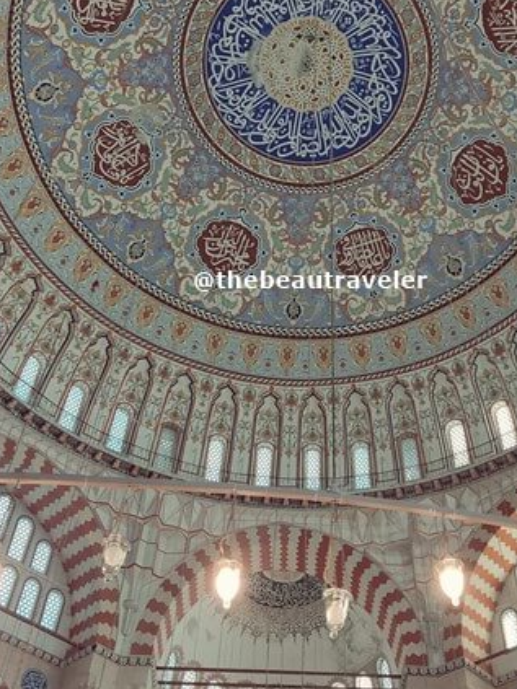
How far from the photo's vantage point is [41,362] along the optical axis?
53.8ft

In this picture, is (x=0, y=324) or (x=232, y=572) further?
(x=0, y=324)

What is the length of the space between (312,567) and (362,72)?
987 centimetres

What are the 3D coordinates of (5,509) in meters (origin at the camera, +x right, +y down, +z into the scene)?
(-4.74, 3.11, 15.84)

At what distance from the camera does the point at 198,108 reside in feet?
55.2

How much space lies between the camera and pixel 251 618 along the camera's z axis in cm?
1993

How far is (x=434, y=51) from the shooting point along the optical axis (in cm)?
1598

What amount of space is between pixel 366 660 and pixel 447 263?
9.43 meters

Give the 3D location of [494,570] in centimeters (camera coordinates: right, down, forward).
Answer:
(455, 436, 1561)

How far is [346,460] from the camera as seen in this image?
56.4ft

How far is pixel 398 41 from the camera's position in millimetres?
16148

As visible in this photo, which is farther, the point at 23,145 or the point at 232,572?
the point at 23,145

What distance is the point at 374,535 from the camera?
16238 millimetres

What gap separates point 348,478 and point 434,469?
5.84 ft

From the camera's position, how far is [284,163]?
17.4m

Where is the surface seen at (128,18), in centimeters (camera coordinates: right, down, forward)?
(-239, -601, 1578)

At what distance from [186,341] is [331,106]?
565cm

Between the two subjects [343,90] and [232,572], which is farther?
[343,90]

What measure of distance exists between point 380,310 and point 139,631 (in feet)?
26.4

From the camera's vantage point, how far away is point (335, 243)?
58.5ft

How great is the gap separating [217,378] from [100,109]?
5807 millimetres
